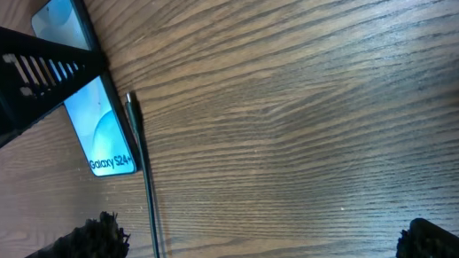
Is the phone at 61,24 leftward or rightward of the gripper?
Hmm, left.
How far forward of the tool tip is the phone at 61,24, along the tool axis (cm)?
17.3 cm ahead.
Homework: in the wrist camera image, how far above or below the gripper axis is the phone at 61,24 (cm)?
I'd say 5.0 cm up.
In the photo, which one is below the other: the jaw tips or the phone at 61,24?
The jaw tips appear below the phone at 61,24 in the photo.
